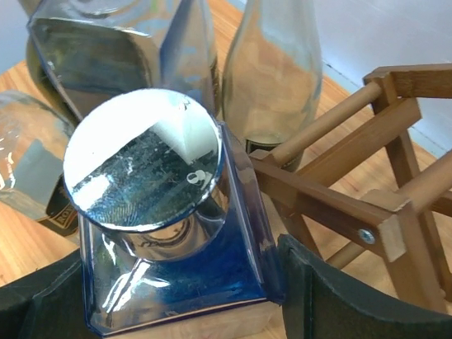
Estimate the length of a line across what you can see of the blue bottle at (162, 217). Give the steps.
Physical size ~ 5.7 cm
Edges: (80, 230), (262, 202)
Apparent size = sqrt((262 - 80)**2 + (230 - 202)**2) = 184 px
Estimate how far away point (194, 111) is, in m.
0.075
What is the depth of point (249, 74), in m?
0.253
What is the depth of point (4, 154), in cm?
20.6
